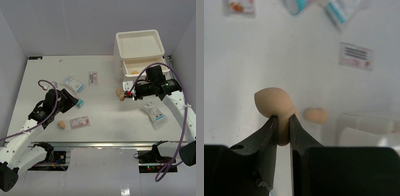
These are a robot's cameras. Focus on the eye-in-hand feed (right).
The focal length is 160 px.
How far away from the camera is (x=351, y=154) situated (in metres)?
0.034

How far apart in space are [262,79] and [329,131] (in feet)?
0.784

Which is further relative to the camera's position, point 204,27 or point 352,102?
point 352,102

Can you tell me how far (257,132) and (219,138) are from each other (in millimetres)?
288

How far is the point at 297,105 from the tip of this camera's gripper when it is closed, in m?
0.278

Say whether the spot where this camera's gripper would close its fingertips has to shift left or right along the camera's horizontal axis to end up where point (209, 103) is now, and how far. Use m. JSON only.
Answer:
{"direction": "left", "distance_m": 0.181}

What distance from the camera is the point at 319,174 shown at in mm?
31

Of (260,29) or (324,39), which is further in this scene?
(324,39)

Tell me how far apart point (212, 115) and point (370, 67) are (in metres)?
0.506

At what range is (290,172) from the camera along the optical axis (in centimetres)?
40.8

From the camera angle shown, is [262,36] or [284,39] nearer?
[262,36]

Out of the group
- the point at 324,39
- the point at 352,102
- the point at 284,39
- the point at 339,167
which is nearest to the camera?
the point at 339,167

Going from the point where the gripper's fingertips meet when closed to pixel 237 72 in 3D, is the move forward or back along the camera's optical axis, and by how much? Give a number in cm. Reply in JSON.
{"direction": "forward", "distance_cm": 20.9}

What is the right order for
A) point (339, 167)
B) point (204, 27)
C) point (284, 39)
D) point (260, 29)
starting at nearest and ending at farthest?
1. point (339, 167)
2. point (204, 27)
3. point (260, 29)
4. point (284, 39)

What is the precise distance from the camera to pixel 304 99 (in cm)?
43.6

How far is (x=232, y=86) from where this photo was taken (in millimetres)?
352

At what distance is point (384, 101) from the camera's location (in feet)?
1.929

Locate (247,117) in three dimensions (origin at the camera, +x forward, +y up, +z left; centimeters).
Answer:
(36.5, -4.5, 12.6)

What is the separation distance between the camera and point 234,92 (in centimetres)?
35.3

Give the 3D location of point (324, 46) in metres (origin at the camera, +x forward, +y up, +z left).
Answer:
(0.476, 0.152, -0.067)

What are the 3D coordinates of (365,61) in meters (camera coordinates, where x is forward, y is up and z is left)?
(0.552, 0.124, -0.214)

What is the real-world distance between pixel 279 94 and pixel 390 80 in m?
0.574

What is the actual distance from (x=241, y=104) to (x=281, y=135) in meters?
0.251

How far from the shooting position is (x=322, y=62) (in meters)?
0.470

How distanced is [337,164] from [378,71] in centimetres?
61.3

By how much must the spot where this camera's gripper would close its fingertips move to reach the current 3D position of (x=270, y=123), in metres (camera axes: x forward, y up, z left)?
(-0.032, 0.000, 0.006)

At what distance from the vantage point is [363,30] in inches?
21.78
